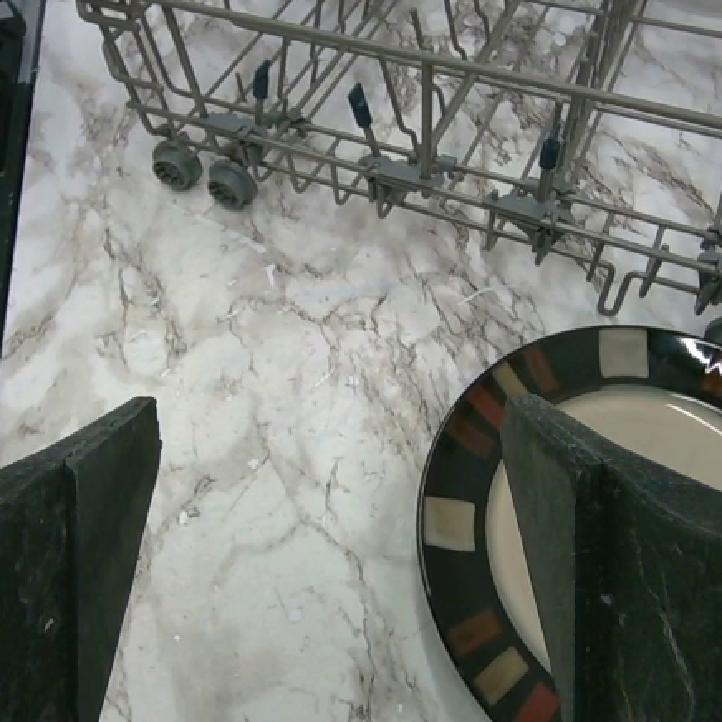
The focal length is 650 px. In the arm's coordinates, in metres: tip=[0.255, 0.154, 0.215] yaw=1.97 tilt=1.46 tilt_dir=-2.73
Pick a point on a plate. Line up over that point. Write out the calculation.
Plate: at (640, 383)
Where the gripper would land: (362, 589)
Error right in the picture ≈ 0.149 m
Error up in the picture ≈ 0.096 m
Picture right, in the arm's axes = (cos(yaw), sin(yaw)) = (cos(1.97), sin(1.97)) = (-0.389, 0.921)
Picture up, in the arm's axes = (-sin(yaw), cos(yaw)) = (-0.921, -0.389)
Move = error right * picture right + error up * picture up = 0.149 * (-0.389, 0.921) + 0.096 * (-0.921, -0.389) = (-0.146, 0.100) m
New position = tip + move = (0.255, 0.154) + (-0.146, 0.100) = (0.109, 0.254) m
Length of the move = sqrt((-0.146)^2 + 0.100^2) = 0.177 m
Lined up already (within 0.02 m)? 0.177 >= 0.02, so no
